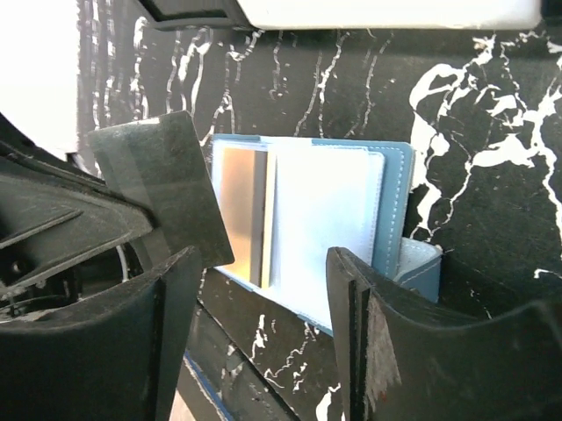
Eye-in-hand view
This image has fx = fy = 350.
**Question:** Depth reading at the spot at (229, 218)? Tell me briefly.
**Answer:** Estimated at 23.7 cm.

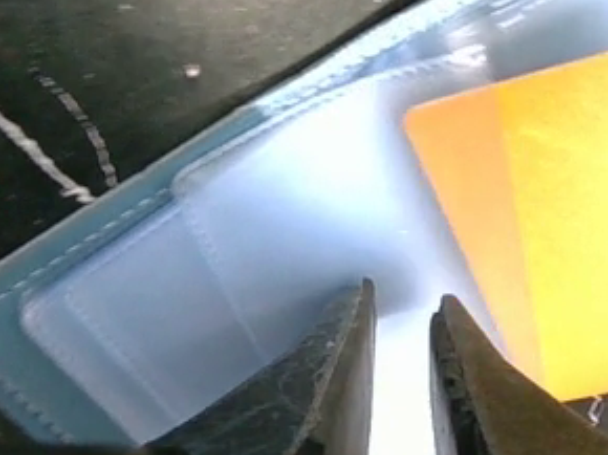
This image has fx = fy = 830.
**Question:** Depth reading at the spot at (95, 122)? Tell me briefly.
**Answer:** Estimated at 11.9 cm.

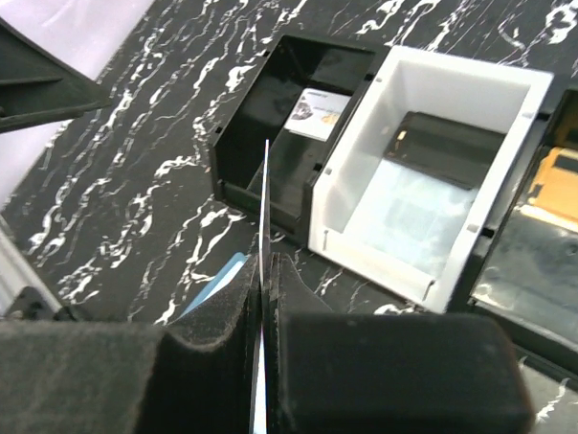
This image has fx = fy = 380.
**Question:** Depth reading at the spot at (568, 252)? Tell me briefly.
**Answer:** Estimated at 28.1 cm.

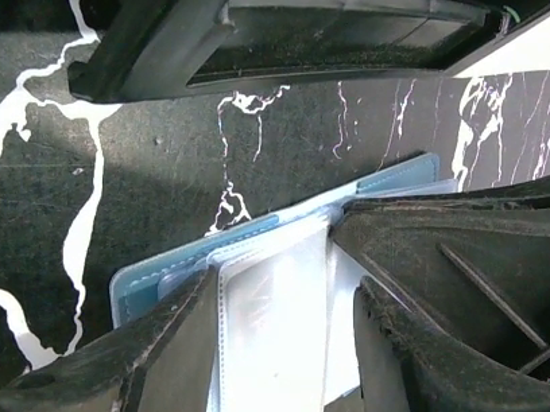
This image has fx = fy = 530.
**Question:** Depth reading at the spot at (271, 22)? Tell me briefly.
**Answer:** Estimated at 9.0 cm.

